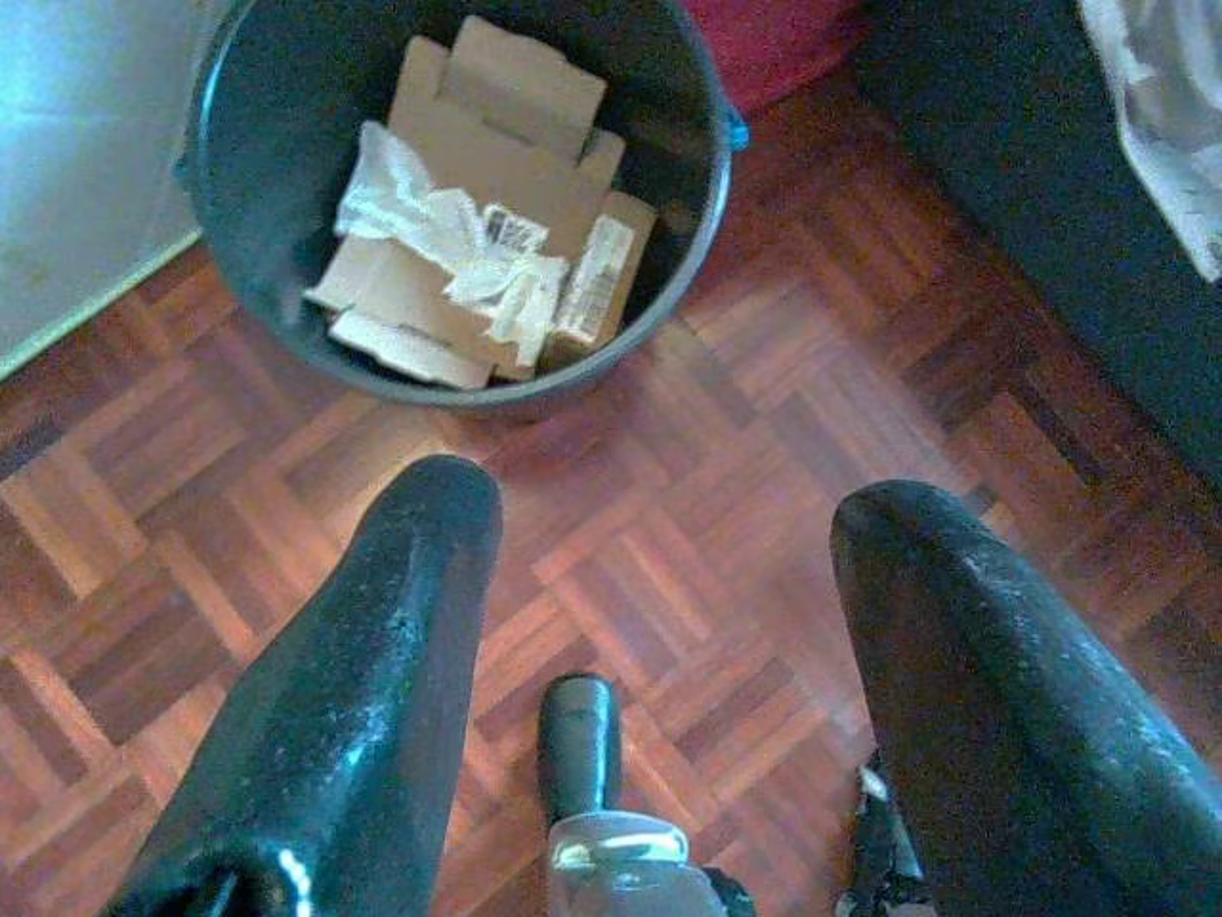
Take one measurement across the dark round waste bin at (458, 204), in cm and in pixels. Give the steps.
Physical size ≈ 28.2 cm
Endpoints: (193, 204), (722, 204)
Size in pixels = 722 − 193 = 529 px
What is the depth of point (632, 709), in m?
0.677
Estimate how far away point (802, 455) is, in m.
0.708
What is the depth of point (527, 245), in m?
0.576
